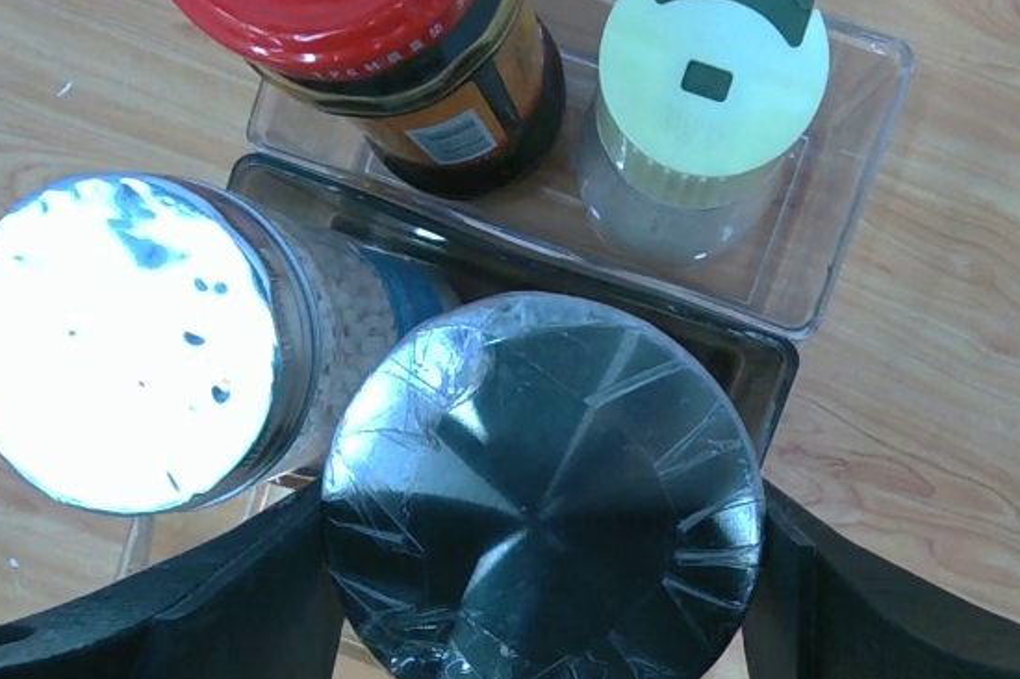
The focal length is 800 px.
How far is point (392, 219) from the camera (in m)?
0.224
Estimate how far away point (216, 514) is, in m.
0.289
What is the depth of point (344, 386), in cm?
15.1
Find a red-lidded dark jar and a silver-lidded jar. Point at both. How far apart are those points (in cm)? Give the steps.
Red-lidded dark jar: pixel (399, 34), depth ≈ 13.8 cm
Silver-lidded jar: pixel (180, 321), depth ≈ 12.7 cm
Gap in the image plane ≈ 6.0 cm
Depth gap = 13.8 - 12.7 = 1.1 cm
Distance = √(gap in the image plane² + depth gap²) = √(6.0² + 1.1²) = 6.1 cm
